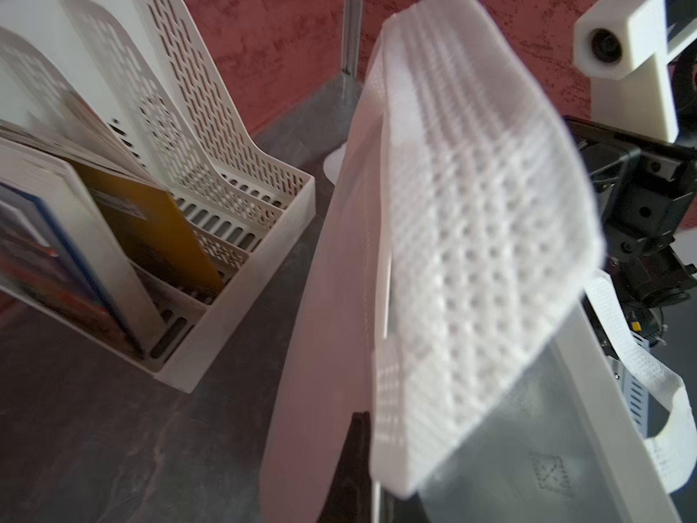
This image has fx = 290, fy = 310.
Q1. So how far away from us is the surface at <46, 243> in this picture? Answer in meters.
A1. The camera is 0.25 m from the surface at <46, 243>.

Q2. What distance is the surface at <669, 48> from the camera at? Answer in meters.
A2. Approximately 0.13 m.

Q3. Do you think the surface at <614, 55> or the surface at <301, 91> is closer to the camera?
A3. It's the surface at <614, 55>.

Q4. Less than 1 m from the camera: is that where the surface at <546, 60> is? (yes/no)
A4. yes

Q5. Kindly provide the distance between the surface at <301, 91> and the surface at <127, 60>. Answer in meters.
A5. Somewhere around 0.43 m.

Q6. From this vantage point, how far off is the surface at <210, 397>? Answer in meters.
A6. About 0.39 m.

